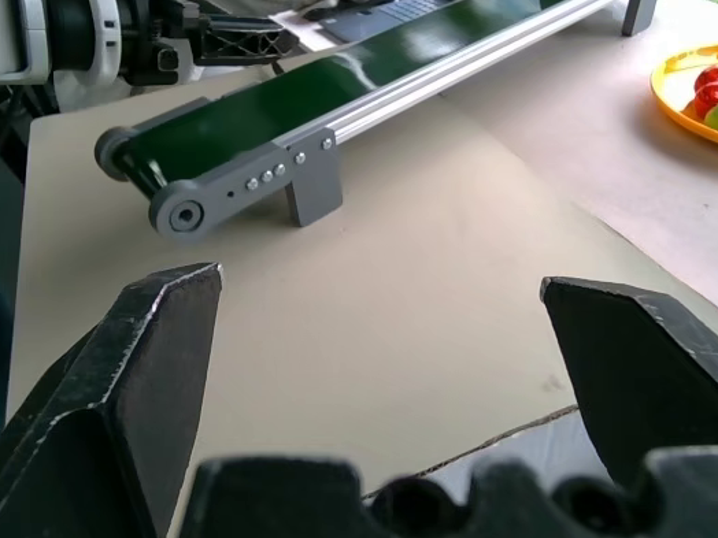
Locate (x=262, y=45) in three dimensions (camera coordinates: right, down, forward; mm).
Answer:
(-68, -158, 376)

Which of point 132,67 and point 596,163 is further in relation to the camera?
point 596,163

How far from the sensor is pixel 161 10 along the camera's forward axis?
306 mm

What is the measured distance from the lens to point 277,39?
1.251ft

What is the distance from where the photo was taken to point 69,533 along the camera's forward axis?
0.06 metres

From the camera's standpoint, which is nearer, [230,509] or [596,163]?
[230,509]

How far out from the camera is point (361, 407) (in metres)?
0.28

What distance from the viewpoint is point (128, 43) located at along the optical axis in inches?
11.96

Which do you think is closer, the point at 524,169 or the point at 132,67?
the point at 132,67

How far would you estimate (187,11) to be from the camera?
309 mm

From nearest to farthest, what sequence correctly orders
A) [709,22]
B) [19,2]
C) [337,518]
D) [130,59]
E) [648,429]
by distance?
[337,518]
[648,429]
[19,2]
[130,59]
[709,22]

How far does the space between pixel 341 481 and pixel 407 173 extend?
40.1 centimetres

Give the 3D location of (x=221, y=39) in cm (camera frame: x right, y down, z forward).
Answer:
(-9.0, -15.1, 34.7)

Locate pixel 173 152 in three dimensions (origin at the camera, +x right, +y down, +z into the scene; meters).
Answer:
(-0.116, -0.073, 0.332)

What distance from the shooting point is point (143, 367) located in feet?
0.21

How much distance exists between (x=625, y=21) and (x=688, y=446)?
0.66m

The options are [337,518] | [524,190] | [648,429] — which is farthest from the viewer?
[524,190]

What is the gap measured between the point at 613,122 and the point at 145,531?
505mm

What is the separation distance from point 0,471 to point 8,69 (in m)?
0.26

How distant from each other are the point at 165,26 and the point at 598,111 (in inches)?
14.78

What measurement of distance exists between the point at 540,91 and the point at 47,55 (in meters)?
0.43

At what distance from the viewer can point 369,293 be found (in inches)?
13.33

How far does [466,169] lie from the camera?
1.432 ft
